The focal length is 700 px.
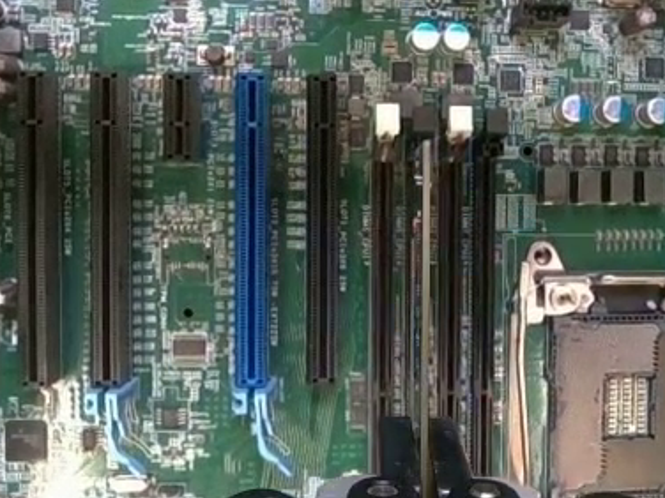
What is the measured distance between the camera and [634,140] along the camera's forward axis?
0.211m

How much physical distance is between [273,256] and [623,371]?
11.4cm

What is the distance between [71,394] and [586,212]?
16.5 cm

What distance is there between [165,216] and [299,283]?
0.045 meters

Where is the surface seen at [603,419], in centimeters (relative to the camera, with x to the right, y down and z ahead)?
(8.5, 5.3, 21.4)

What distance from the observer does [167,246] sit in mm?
210

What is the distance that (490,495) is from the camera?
11.0 centimetres

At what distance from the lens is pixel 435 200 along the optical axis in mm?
208

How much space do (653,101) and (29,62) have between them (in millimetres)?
186

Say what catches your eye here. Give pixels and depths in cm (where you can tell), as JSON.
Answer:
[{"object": "processor socket", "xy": [625, 389], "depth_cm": 21.4}, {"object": "ram", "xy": [427, 272]}]

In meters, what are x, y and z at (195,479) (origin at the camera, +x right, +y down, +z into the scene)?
(-0.041, 0.069, 0.213)

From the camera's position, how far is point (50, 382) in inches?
7.98

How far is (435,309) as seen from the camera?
21.1cm

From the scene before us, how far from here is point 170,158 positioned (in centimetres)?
20.1

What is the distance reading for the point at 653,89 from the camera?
0.692ft
